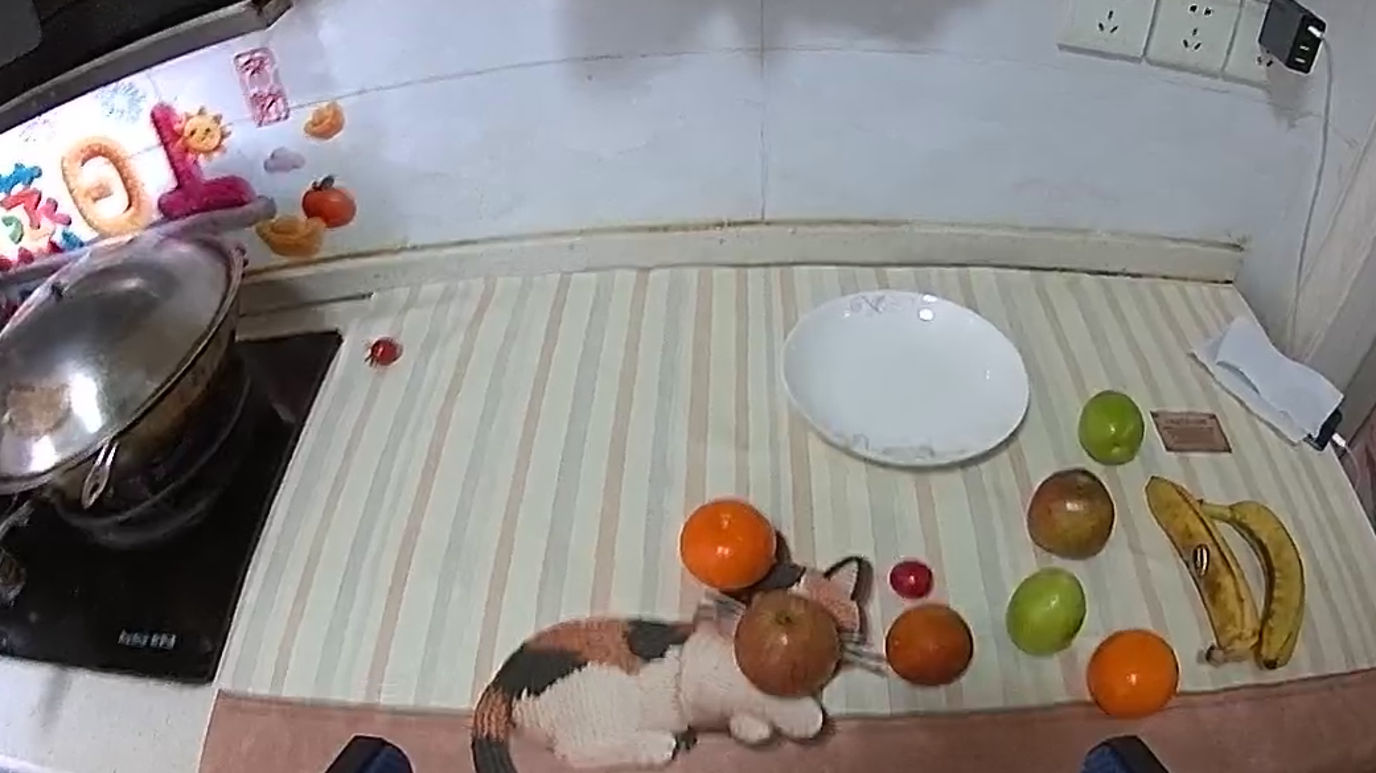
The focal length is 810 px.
Is the claim 'the white plate at (904,397) is not on the right side of the photo' correct? no
Suppose the image is cut down the middle and the two halves trade places. Would the white plate at (904,397) then sit in the left-hand half? yes
